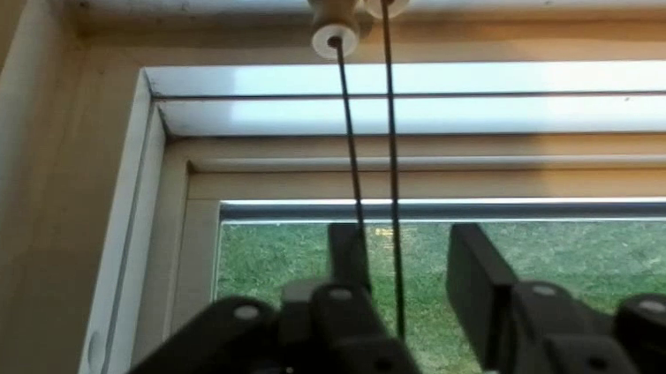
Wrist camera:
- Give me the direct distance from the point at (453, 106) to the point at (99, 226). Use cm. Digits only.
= 14.9
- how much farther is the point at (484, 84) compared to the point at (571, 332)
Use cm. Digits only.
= 14.4
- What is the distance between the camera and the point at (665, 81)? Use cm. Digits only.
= 26.7
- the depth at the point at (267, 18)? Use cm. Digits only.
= 24.8
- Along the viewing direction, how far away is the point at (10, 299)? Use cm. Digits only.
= 18.7
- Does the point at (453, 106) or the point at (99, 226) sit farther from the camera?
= point at (453, 106)
